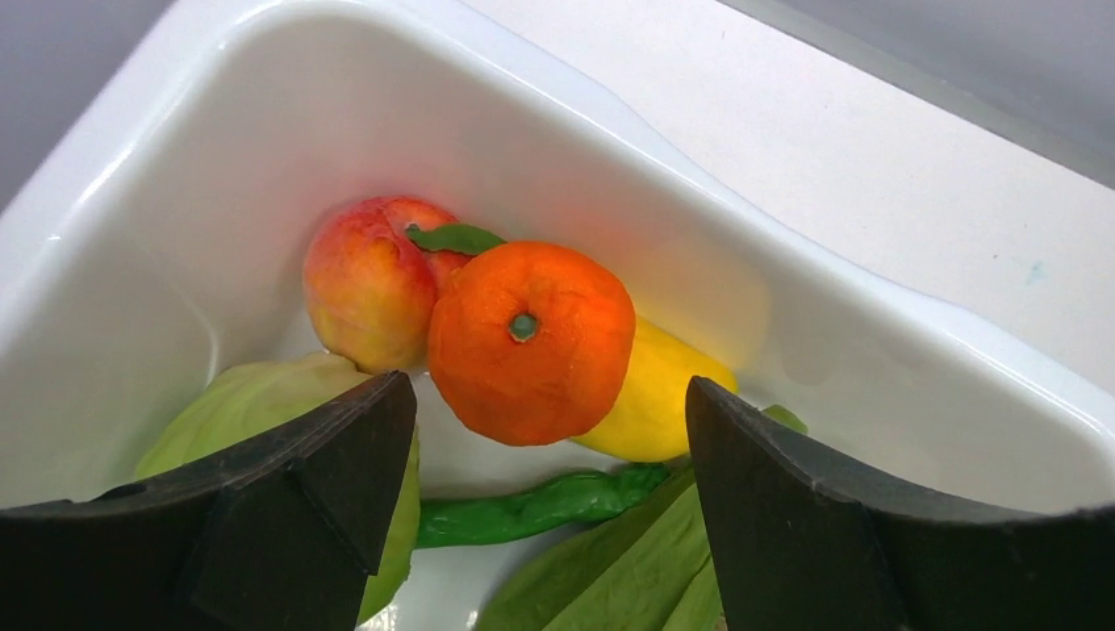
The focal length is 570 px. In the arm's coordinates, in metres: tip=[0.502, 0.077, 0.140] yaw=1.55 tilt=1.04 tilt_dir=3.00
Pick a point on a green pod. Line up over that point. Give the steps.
Green pod: pixel (587, 496)
Spot straight below the gripper: (533, 387)
Gap right in the picture ≈ 0.035 m
Gap up in the picture ≈ -0.047 m
Picture right, in the arm's axes = (cos(yaw), sin(yaw)) = (cos(1.55), sin(1.55)) = (0.021, 1.000)
Picture up, in the arm's axes = (-sin(yaw), cos(yaw)) = (-1.000, 0.021)
Move = gap right × picture right + gap up × picture up = 0.035 × (0.021, 1.000) + (-0.047) × (-1.000, 0.021) = (0.048, 0.034) m
Target = tip + move = (0.502, 0.077) + (0.048, 0.034) = (0.550, 0.111) m
Distance to move = √(0.048² + 0.034²) = 0.059 m
Lined up to begin with (within 0.02 m)? 0.059 ≥ 0.02, so no
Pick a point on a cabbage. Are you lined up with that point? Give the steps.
Cabbage: pixel (260, 393)
Spot straight below the gripper: (533, 387)
Gap right in the picture ≈ -0.086 m
Gap up in the picture ≈ -0.002 m
Picture right, in the arm's axes = (cos(yaw), sin(yaw)) = (cos(1.55), sin(1.55)) = (0.021, 1.000)
Picture up, in the arm's axes = (-sin(yaw), cos(yaw)) = (-1.000, 0.021)
Move = gap right × picture right + gap up × picture up = -0.086 × (0.021, 1.000) + (-0.002) × (-1.000, 0.021) = (0.000, -0.086) m
Target = tip + move = (0.502, 0.077) + (0.000, -0.086) = (0.502, -0.009) m
Distance to move = √(0.000² + (-0.086)²) = 0.086 m
Lined up (within 0.02 m)? 0.086 ≥ 0.02, so no
